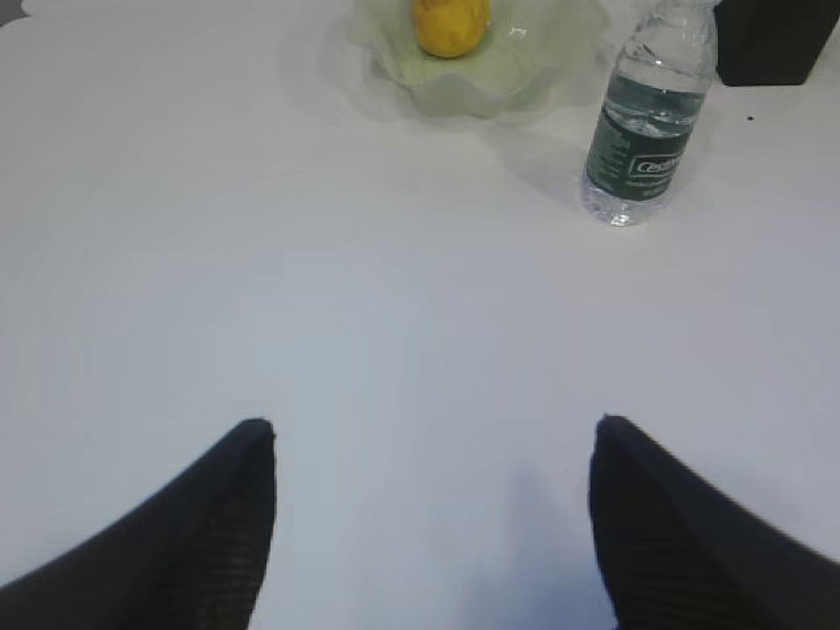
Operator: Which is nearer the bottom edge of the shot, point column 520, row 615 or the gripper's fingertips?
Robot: point column 520, row 615
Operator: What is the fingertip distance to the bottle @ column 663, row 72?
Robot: about 0.333 m
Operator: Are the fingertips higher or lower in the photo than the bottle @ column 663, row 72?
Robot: lower
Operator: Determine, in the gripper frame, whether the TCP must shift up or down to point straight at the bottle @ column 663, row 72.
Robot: up
